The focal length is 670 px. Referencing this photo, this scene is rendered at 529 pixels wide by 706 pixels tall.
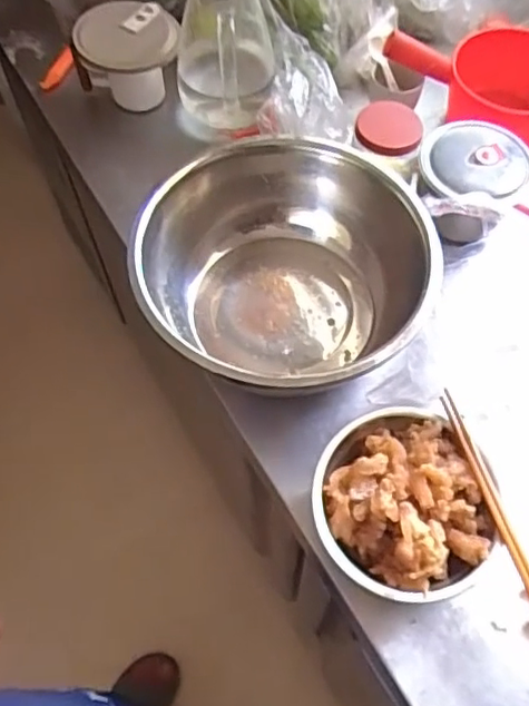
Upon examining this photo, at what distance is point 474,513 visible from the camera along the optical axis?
643 mm

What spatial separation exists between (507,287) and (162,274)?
446 millimetres

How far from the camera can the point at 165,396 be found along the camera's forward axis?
152.6 cm

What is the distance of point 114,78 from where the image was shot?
0.941m

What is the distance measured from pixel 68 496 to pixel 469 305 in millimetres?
1081

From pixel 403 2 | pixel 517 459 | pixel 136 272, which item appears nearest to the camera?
pixel 136 272

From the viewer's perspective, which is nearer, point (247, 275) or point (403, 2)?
point (247, 275)

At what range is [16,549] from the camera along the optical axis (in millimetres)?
1548

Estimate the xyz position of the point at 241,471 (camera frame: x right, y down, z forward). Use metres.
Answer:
(-0.050, 0.259, 1.481)

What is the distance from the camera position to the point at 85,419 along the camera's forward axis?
159.0 centimetres

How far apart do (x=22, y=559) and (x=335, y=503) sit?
3.706ft

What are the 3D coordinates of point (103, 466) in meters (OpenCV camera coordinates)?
(-0.367, 0.257, 1.564)

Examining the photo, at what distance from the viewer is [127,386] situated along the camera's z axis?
155.7 centimetres

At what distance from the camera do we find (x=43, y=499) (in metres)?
1.572

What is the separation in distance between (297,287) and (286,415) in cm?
18.1

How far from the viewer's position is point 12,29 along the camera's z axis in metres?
1.068

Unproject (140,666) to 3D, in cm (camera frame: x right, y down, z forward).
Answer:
(-24.3, 62.0, 136.7)

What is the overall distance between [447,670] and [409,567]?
0.121 m

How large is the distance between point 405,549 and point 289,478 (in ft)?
0.587

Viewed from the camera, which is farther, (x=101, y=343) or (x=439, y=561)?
(x=101, y=343)

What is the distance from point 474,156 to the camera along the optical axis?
815mm

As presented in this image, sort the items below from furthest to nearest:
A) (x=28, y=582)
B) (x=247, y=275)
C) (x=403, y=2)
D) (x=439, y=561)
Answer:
1. (x=28, y=582)
2. (x=403, y=2)
3. (x=247, y=275)
4. (x=439, y=561)

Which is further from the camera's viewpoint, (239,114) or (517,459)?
(239,114)
